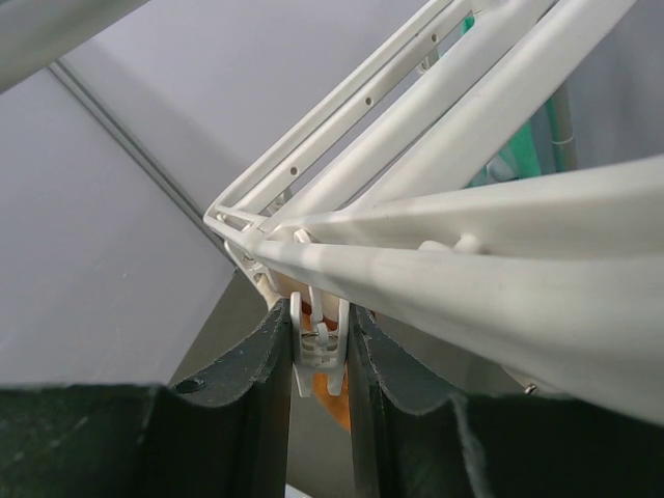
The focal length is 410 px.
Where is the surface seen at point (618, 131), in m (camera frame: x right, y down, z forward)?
(0.339, -0.143, 0.475)

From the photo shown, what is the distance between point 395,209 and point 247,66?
22.86 inches

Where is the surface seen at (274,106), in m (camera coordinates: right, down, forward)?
(-0.092, -0.233, 0.646)

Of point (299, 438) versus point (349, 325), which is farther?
point (299, 438)

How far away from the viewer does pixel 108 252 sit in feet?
2.732

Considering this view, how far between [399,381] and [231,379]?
33 millimetres

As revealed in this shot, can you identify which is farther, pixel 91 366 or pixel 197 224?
pixel 197 224

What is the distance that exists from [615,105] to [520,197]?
1.632ft

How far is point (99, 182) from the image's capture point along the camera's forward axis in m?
0.816

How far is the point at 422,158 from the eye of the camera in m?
0.205

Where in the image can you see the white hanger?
(467, 228)

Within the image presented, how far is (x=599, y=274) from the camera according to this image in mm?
60

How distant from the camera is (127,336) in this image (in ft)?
2.836

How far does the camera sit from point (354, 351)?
0.389 feet

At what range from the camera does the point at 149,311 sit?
90.6 centimetres

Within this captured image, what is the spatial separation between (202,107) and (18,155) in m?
0.336

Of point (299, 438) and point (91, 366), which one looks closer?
point (299, 438)

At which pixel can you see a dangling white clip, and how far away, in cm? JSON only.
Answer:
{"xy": [320, 348], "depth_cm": 13.6}

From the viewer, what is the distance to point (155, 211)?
35.91 inches
